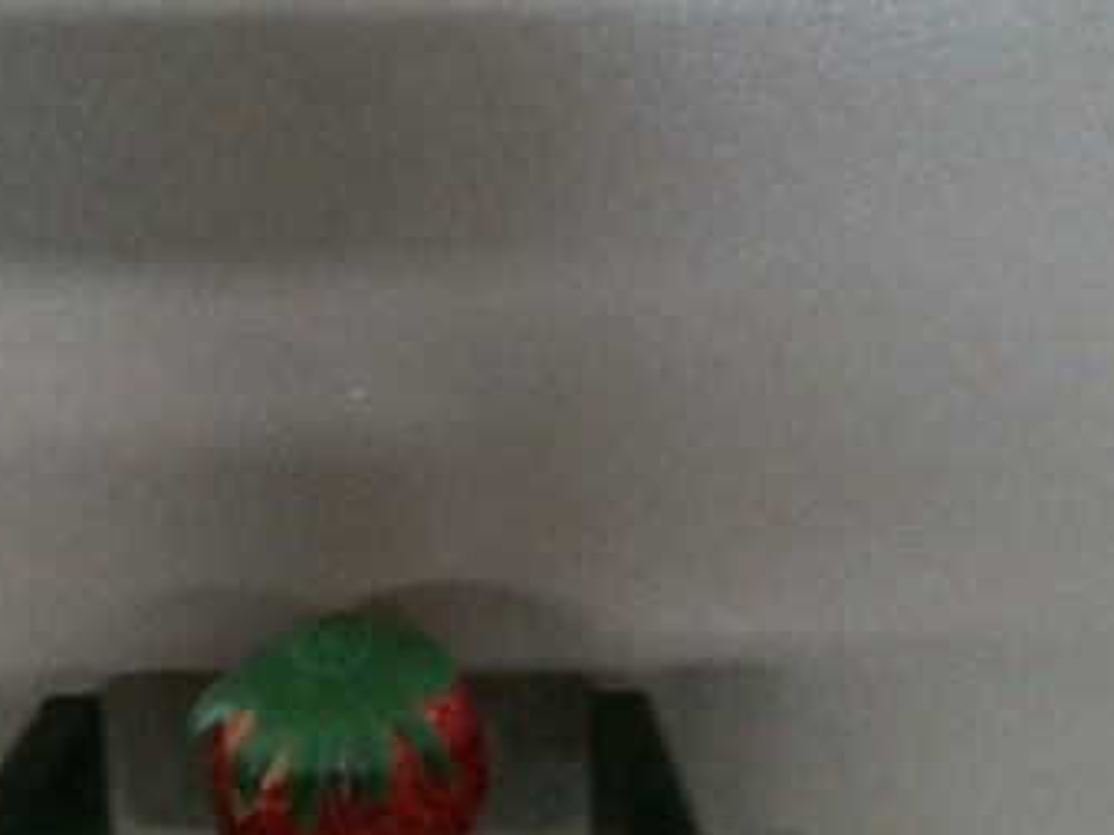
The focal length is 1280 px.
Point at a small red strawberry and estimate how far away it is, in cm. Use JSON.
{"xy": [340, 734], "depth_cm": 13.9}
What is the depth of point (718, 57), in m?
0.14
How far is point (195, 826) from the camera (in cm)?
16.0
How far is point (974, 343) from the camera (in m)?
0.14
